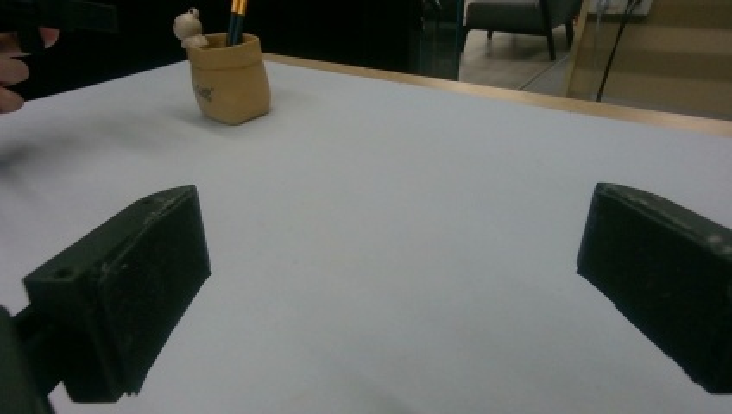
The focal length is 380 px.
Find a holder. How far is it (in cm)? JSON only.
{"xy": [230, 78], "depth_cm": 36.6}
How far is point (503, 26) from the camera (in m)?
3.025
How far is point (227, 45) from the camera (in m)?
0.396
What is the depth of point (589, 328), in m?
0.168
